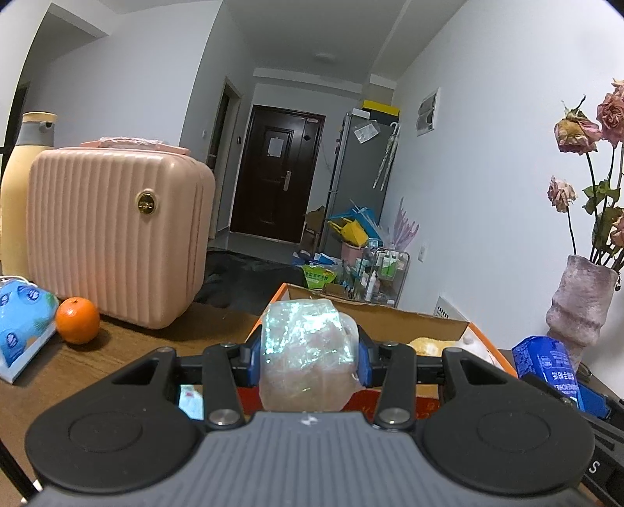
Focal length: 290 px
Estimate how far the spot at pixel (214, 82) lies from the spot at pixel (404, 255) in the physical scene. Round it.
2.6 meters
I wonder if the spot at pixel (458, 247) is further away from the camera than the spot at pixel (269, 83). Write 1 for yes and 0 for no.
0
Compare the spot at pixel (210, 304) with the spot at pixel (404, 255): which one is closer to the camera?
The spot at pixel (210, 304)
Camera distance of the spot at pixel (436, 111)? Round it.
1.7 meters
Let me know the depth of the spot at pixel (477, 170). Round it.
1.2 meters
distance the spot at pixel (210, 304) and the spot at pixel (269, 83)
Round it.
4.2 meters
